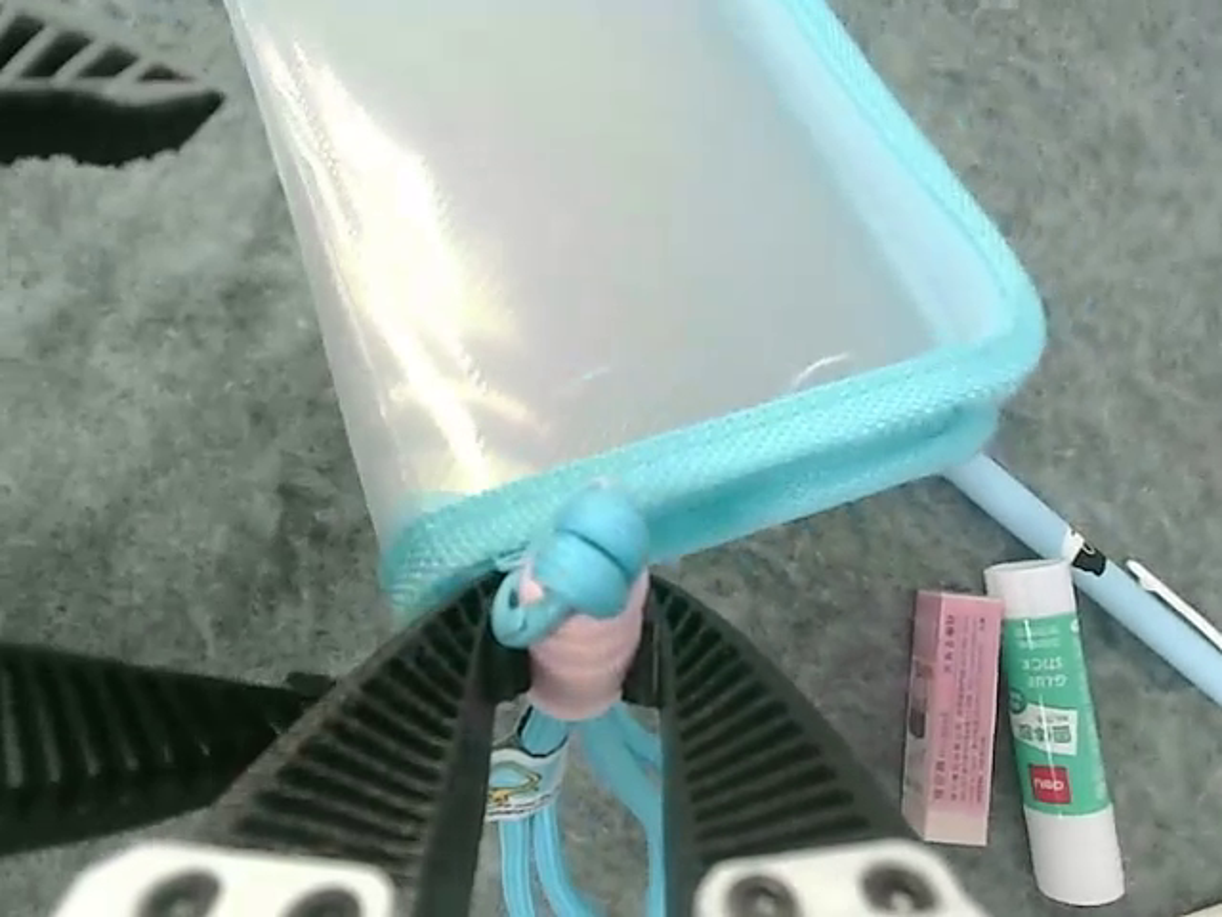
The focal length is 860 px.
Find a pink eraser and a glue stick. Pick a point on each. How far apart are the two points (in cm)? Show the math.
Pink eraser: at (957, 631), depth ≈ 20.9 cm
Glue stick: at (1066, 801), depth ≈ 20.8 cm
Gap in the image plane ≈ 4.8 cm
Depth gap = 20.9 - 20.8 = 0.1 cm
Straight-line distance = √(gap in the image plane² + depth gap²) = √(4.8² + 0.1²) = 4.8 cm
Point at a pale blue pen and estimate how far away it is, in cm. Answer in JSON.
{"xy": [1156, 616], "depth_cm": 22.3}
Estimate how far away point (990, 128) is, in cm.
24.1
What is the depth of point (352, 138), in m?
0.206
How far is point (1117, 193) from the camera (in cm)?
24.4
